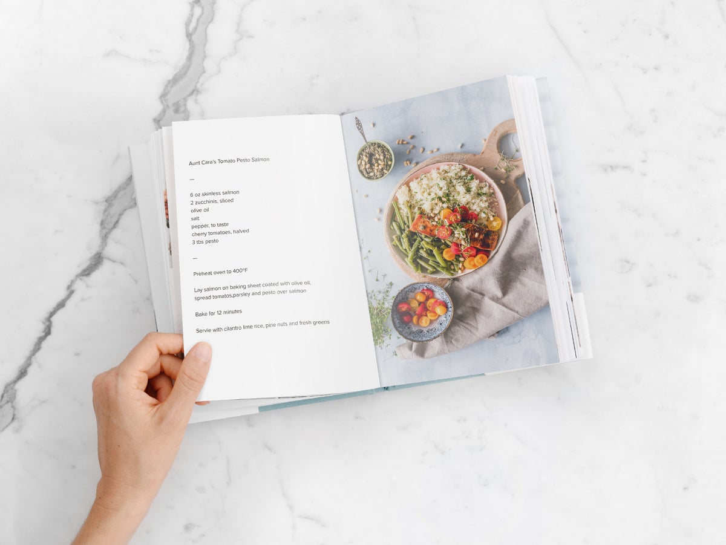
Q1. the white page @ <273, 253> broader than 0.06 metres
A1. Yes.

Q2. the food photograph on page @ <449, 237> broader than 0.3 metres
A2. No.

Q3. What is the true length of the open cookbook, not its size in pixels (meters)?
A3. Around 0.328 metres long.

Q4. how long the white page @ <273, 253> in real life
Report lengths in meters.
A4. I'd put the white page @ <273, 253> at 0.219 metres.

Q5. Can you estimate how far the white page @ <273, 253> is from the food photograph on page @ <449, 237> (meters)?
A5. About 0.138 metres, straight-line.

